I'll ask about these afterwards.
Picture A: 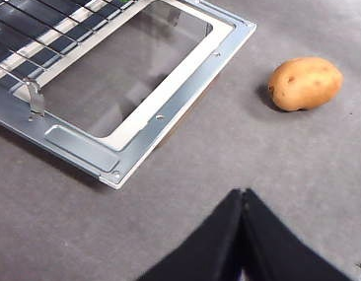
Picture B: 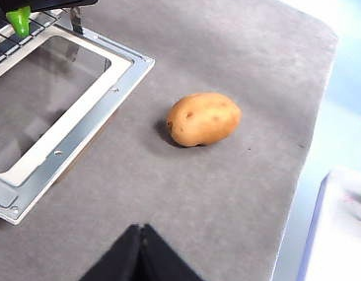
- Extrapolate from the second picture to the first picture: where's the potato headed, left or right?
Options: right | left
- right
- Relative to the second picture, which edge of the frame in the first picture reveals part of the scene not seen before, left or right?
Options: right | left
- left
